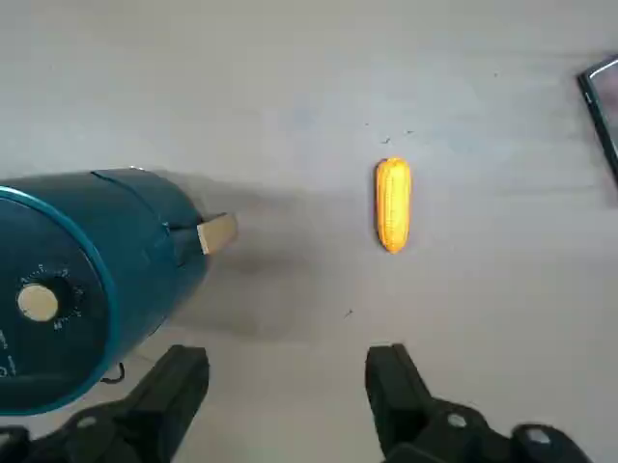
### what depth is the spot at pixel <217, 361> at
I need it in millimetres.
602

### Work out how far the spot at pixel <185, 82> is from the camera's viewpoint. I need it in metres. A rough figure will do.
0.52

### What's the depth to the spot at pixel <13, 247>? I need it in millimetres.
305

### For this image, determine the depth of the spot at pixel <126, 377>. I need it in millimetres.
609

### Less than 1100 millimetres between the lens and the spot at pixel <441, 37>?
Yes

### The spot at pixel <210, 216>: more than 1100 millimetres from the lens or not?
No

